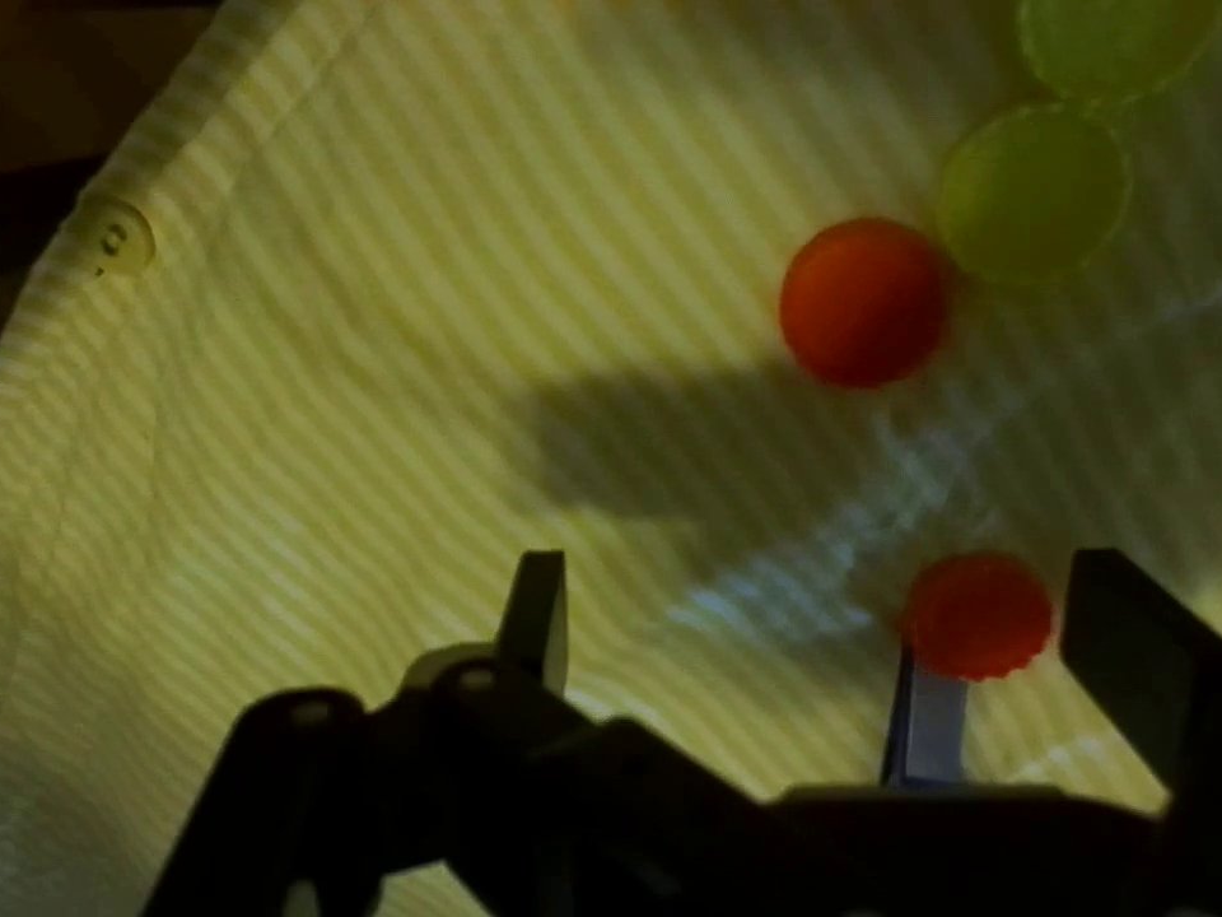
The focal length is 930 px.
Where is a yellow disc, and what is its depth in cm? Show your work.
Pixel: (1035, 173)
Edge pixels: (940, 194), (1128, 194)
Size in pixels = 1128 - 940 = 188 px
True size ≈ 3.1 cm
Distance = focal length × true size / size in pixels = 930 × 3.1 / 188 = 15.3 cm
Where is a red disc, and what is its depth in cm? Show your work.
Pixel: (861, 301)
Edge pixels: (863, 219), (863, 387)
Size in pixels = 387 - 219 = 168 px
True size ≈ 3.2 cm
Distance = focal length × true size / size in pixels = 930 × 3.2 / 168 = 17.7 cm
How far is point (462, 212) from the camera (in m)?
0.186
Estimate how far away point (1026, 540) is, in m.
0.200
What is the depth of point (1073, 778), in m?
0.228
